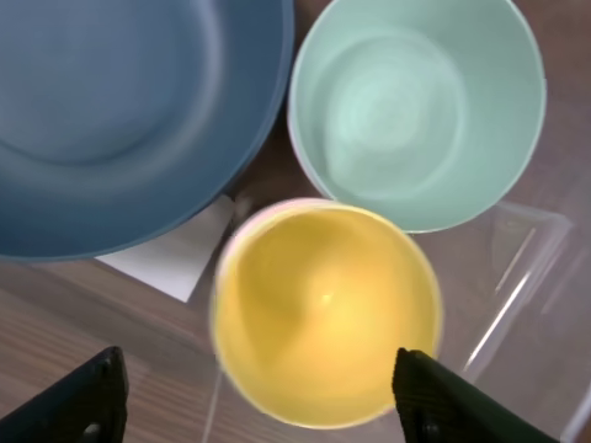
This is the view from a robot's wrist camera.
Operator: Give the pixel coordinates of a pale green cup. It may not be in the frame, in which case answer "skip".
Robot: 415,111
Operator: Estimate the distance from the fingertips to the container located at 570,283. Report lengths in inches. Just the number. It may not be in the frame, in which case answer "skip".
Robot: 11.2
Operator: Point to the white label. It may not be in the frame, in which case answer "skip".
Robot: 170,251
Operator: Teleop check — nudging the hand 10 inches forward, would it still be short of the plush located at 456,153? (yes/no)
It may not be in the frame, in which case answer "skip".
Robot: skip
